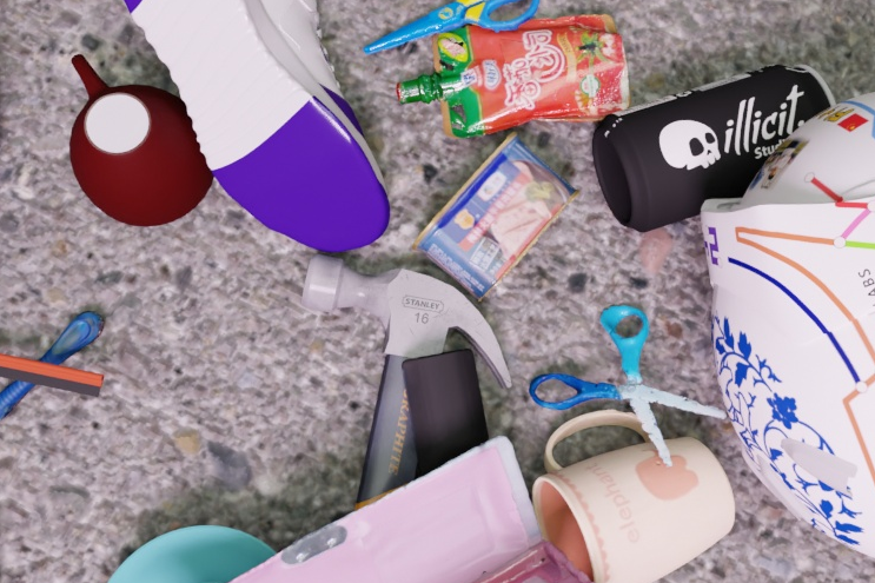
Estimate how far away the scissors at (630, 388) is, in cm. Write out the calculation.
Edges: (610, 306), (718, 418)
True size across the line of sight ≈ 9.7 cm
Size in the image = √((718 - 610)² + (418 - 306)²) = 156 px
Focal length ≈ 1080 px
Distance = focal length × true size / size in the image = 1080 × 9.7 / 156 = 67.2 cm
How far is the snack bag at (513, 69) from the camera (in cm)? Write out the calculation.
Edges: (395, 91), (626, 60)
True size across the line of sight ≈ 15.8 cm
Size in the image = √((626 - 395)² + (91 - 60)²) = 233 px
Distance = focal length × true size / size in the image = 1080 × 15.8 / 233 = 73.2 cm
